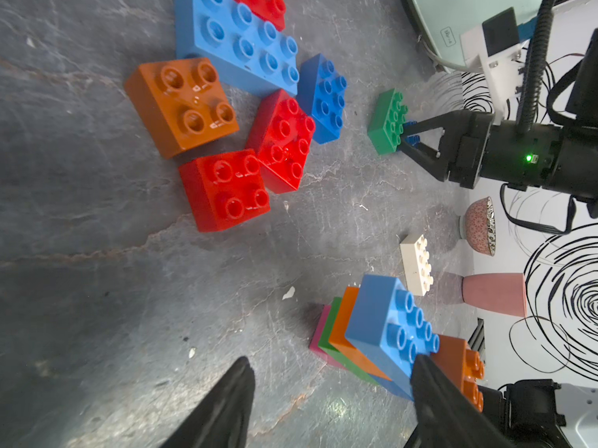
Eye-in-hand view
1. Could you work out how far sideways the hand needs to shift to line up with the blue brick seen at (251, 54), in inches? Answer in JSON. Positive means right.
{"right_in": -1.6}
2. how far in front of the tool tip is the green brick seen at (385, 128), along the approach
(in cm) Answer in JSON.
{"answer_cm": 21.5}
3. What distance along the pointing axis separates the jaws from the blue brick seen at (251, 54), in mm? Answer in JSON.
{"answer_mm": 93}
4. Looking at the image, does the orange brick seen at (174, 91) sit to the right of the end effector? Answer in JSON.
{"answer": false}
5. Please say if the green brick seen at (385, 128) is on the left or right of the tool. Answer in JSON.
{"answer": "right"}
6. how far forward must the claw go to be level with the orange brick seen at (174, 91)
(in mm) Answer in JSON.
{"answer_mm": 51}
